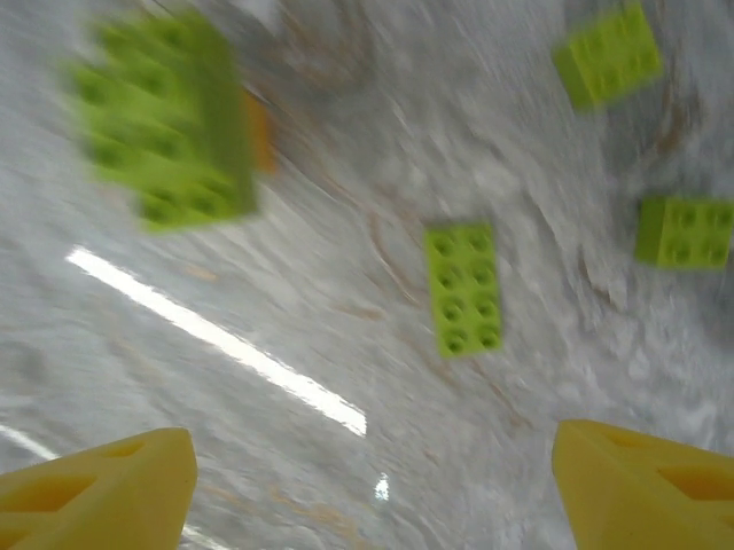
Query: Scanning the image from left to right, is the lime-green lego brick at (460, 251) passed before the wide studded green brick at (684, 234)?
Result: Yes
Query: In this photo, which way should my eyes move to go from the lime-green lego brick at (460, 251) to the wide studded green brick at (684, 234), left or right?
Result: Right
